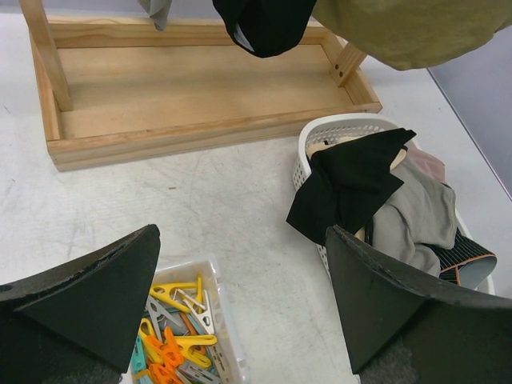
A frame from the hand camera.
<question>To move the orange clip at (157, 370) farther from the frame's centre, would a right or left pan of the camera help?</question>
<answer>Right.</answer>
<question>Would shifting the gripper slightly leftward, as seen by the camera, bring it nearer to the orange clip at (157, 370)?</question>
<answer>Yes.</answer>
